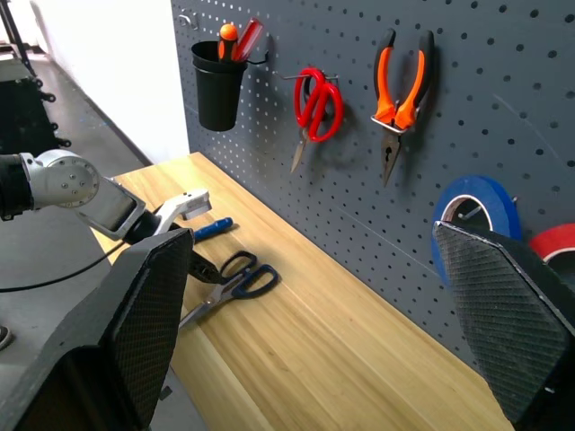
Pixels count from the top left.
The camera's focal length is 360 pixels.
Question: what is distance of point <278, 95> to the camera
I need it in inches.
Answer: Its depth is about 21.3 in.

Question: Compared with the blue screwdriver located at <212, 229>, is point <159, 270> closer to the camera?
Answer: yes

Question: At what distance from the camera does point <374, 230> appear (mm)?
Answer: Somewhere near 503 mm.

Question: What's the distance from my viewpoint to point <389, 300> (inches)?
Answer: 20.9 in from the camera.

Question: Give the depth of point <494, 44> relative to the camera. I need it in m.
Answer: Point <494, 44> sits about 0.299 m away.

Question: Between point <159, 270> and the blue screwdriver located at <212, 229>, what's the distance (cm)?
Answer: Looks like 54.1 cm.

